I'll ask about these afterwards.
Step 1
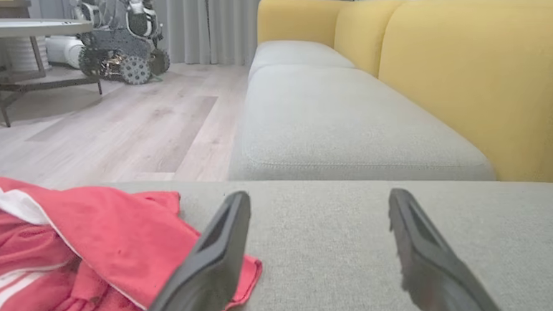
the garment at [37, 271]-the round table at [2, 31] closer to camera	garment
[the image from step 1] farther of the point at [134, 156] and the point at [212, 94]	point at [212, 94]
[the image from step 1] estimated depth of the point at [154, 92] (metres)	2.54
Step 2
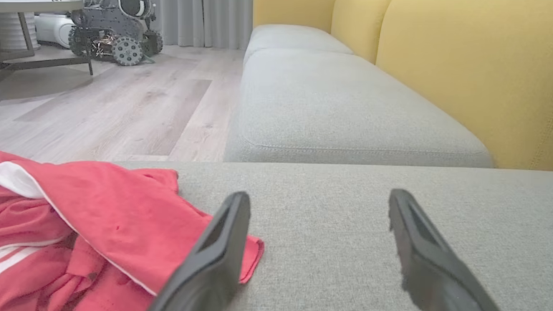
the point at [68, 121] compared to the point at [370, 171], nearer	point at [370, 171]
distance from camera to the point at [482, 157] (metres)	0.70
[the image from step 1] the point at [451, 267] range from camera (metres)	0.07
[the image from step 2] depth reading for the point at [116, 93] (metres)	2.06
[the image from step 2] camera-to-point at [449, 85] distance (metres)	0.96
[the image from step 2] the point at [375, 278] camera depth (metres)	0.29
